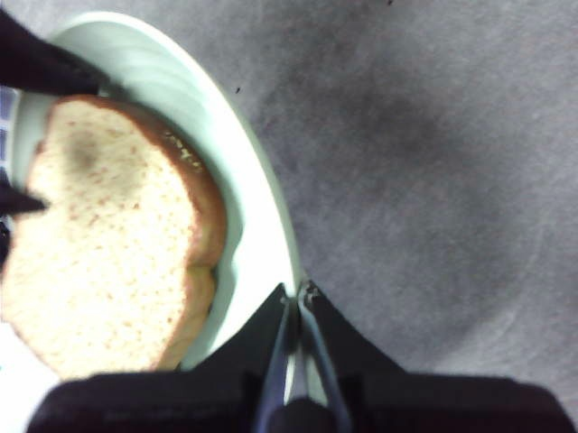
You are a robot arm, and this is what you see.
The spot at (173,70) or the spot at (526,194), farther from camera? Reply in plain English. The spot at (526,194) is farther.
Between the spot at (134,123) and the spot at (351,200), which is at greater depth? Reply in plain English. Probably the spot at (351,200).
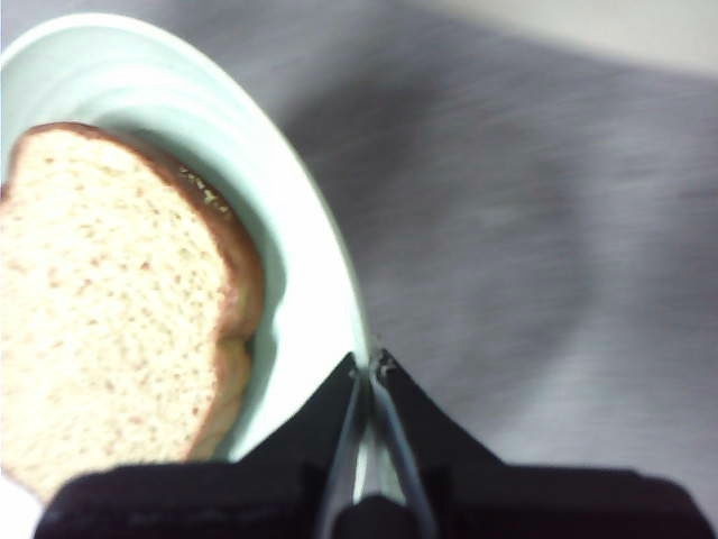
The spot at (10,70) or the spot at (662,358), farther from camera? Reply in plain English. The spot at (662,358) is farther.
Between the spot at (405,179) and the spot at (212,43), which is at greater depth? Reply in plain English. Probably the spot at (212,43).
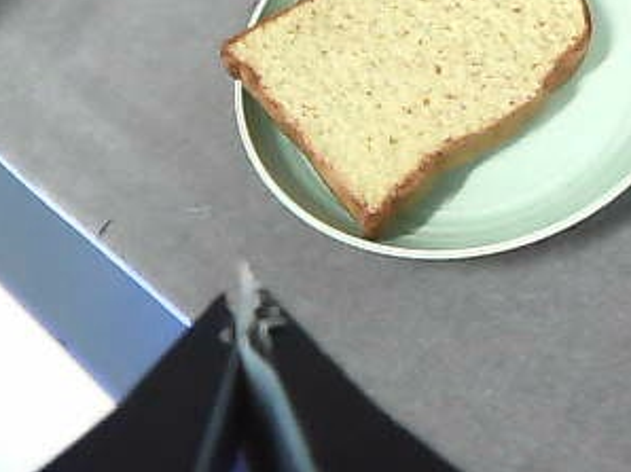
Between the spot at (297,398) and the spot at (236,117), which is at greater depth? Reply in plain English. Probably the spot at (236,117).
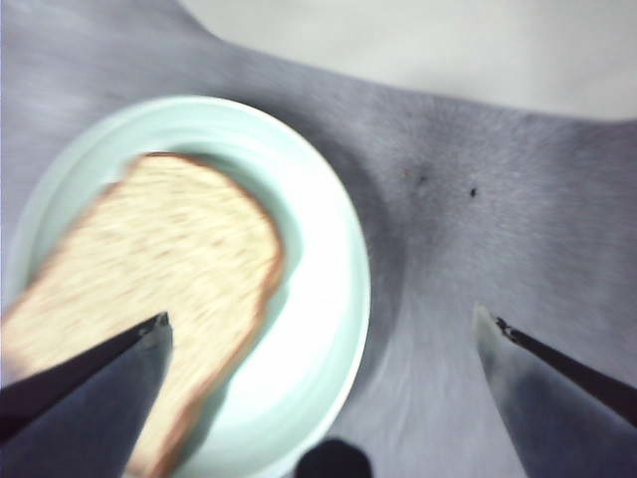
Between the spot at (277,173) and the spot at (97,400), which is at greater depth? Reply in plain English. Probably the spot at (277,173).
